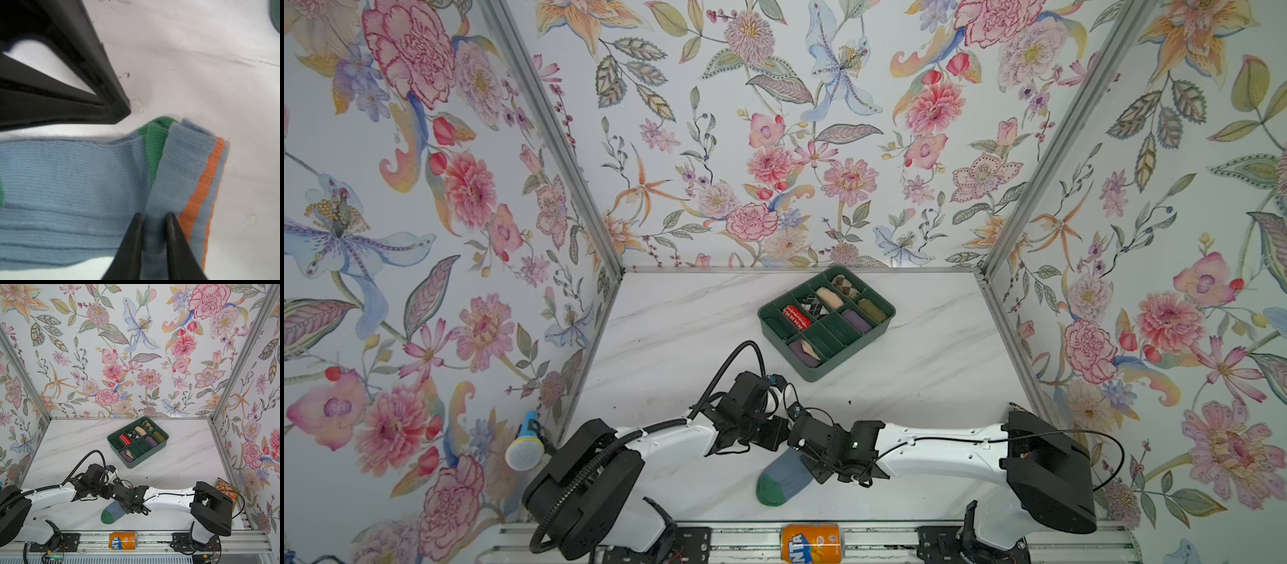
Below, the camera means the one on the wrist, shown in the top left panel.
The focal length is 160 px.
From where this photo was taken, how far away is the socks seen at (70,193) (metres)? 0.119 m.
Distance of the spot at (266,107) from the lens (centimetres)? 12.9 cm.
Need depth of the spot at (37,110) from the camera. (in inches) 2.7 in.
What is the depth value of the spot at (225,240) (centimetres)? 13.3 cm.
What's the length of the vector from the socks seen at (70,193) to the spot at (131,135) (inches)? 2.3 in.
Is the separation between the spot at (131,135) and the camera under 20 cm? Yep.
